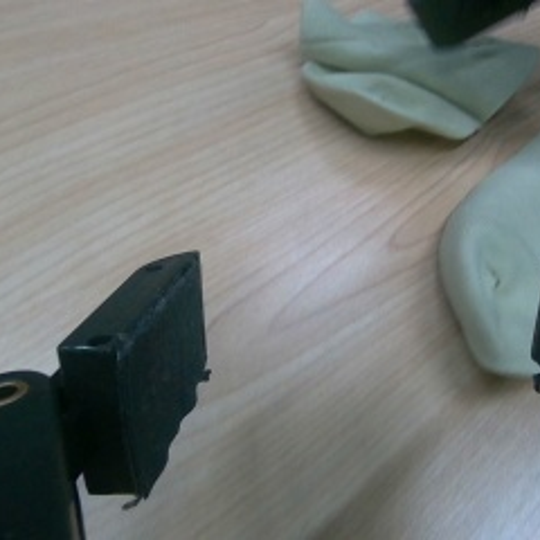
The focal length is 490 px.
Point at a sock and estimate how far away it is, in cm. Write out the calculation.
Pixel: (397, 84)
Endpoints: (310, 59), (505, 102)
Size in the image = sqrt((505 - 310)^2 + (102 - 59)^2) = 200 px
Physical size: about 8.2 cm
Distance from the camera = focal length * physical size / size in the image = 490 * 8.2 / 200 = 20.1 cm
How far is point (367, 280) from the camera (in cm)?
15.1
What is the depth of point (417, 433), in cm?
12.5
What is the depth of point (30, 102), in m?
0.177
